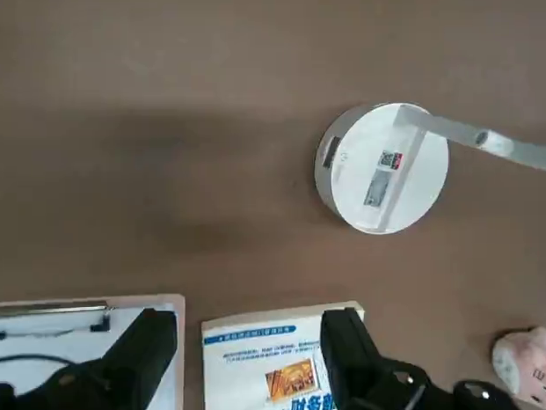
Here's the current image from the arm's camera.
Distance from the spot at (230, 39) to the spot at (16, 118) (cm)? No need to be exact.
17
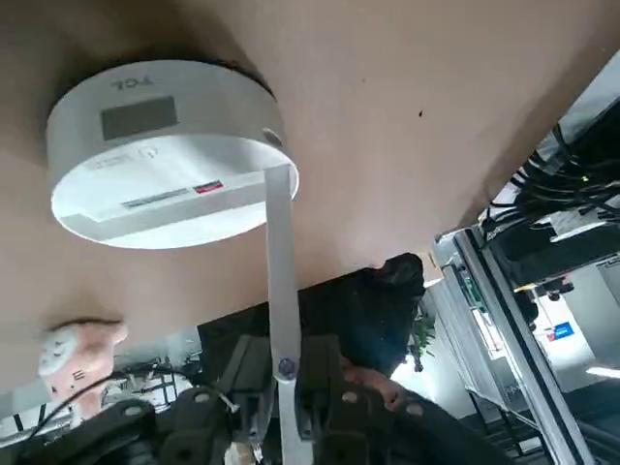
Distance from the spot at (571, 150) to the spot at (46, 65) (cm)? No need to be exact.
45
